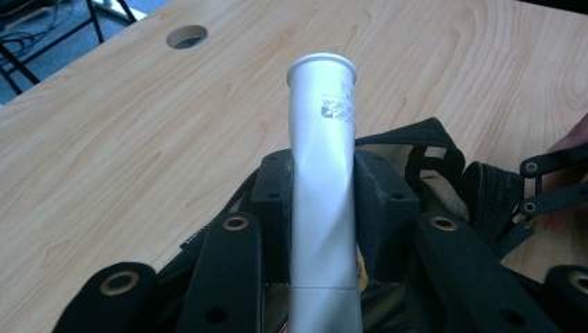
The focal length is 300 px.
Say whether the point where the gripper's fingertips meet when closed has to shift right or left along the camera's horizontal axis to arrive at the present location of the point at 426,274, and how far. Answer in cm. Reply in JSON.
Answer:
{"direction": "right", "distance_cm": 2.0}

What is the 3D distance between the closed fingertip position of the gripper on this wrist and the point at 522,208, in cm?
13.0

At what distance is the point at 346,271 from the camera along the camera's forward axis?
0.088 metres

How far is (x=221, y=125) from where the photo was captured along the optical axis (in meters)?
0.273

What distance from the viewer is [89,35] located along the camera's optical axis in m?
1.420

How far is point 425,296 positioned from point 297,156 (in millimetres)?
57

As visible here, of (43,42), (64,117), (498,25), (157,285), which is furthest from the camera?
(43,42)

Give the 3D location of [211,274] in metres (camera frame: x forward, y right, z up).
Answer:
(0.057, -0.016, -0.020)

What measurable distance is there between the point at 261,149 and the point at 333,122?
0.501 feet

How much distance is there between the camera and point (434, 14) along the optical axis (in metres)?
0.358

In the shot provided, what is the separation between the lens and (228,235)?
0.069 meters

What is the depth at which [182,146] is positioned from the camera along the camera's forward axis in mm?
262

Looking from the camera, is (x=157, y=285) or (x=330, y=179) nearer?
(x=157, y=285)

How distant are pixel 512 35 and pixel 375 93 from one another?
0.183 meters

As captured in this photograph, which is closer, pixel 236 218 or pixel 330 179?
pixel 236 218

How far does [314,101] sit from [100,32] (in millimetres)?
1632

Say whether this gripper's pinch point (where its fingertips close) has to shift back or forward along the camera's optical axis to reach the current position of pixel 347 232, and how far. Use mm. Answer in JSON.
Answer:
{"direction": "back", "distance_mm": 19}

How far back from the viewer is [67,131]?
0.281m

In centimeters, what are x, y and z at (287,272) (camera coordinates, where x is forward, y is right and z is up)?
(8.4, -0.2, -2.9)

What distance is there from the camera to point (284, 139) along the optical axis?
10.19 inches

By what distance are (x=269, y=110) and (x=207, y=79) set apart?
8.3cm

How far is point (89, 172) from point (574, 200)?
0.331m

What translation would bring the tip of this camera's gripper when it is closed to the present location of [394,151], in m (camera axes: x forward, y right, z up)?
(0.084, 0.056, 0.012)

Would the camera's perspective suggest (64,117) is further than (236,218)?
Yes

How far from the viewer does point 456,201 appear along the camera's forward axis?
0.687 ft

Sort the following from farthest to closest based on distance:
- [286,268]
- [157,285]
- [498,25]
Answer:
[498,25] > [286,268] > [157,285]

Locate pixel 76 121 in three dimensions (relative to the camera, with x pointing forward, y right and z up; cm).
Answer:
(28.7, -20.9, 4.4)
